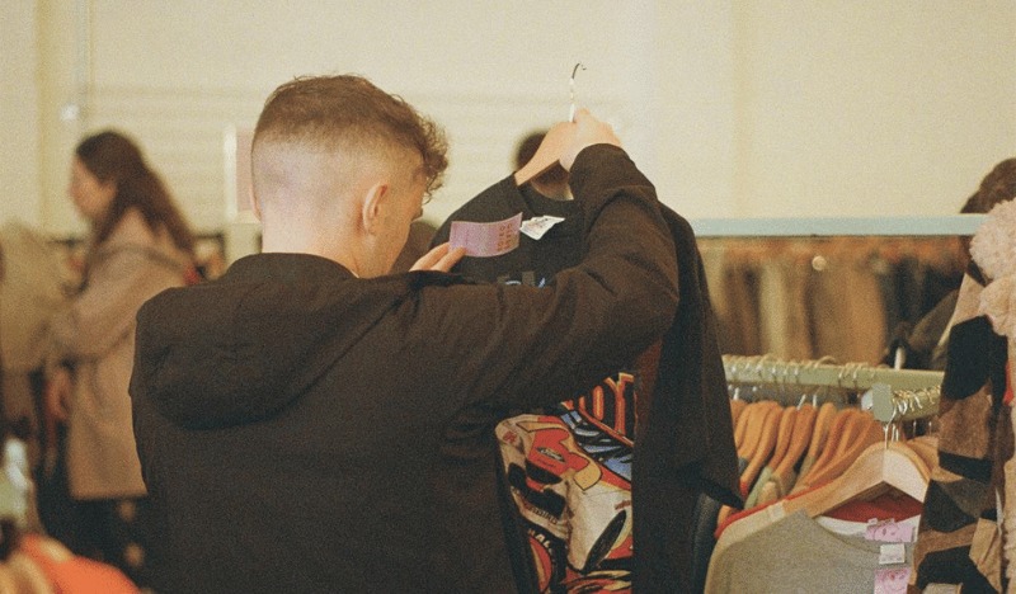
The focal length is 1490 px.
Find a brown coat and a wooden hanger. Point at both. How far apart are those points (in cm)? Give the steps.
Brown coat: pixel (109, 354), depth ≈ 474.9 cm
Wooden hanger: pixel (869, 479), depth ≈ 262.1 cm
Difference across the image ≈ 190.8 cm
Depth difference = 474.9 - 262.1 = 212.8 cm
Total distance = √(difference across the image² + depth difference²) = √(190.8² + 212.8²) = 285.8 cm
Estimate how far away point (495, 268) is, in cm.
266.7
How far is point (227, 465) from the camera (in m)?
2.21
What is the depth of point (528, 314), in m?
2.14
